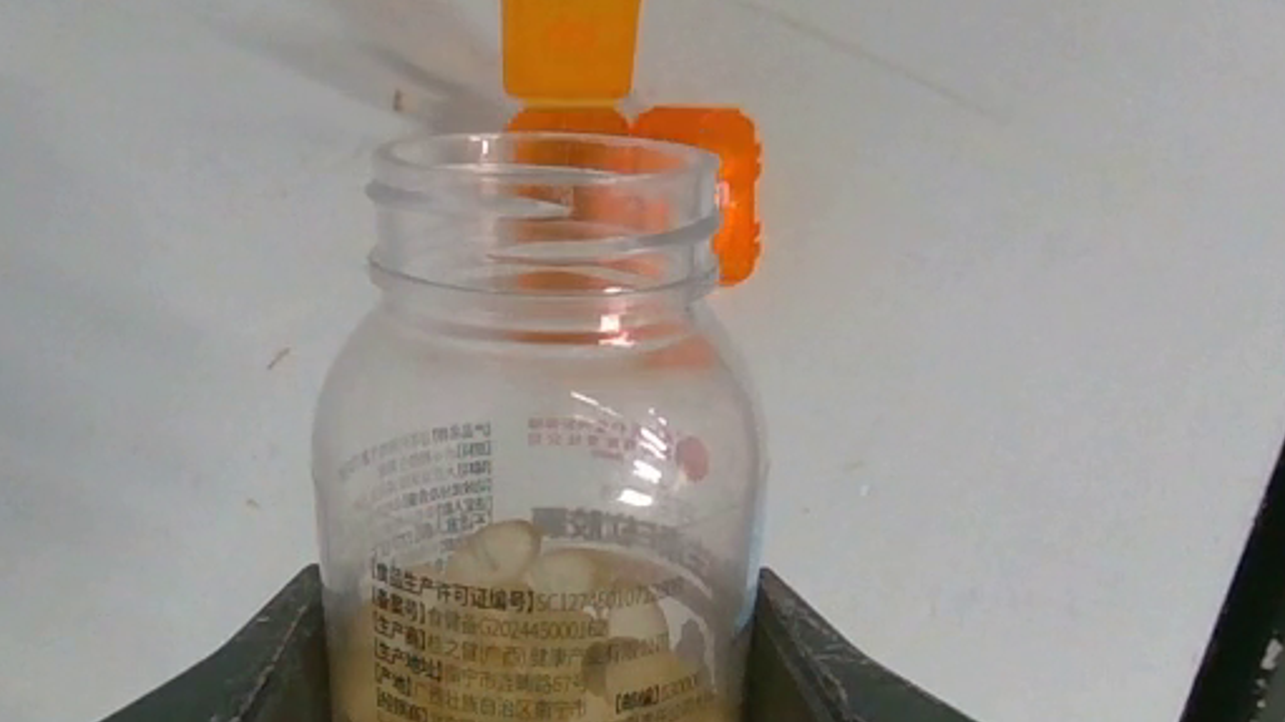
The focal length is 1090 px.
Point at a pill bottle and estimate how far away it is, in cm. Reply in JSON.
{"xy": [539, 441], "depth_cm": 10.0}
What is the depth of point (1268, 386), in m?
0.27
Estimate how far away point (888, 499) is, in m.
0.27
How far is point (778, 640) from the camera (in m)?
0.11
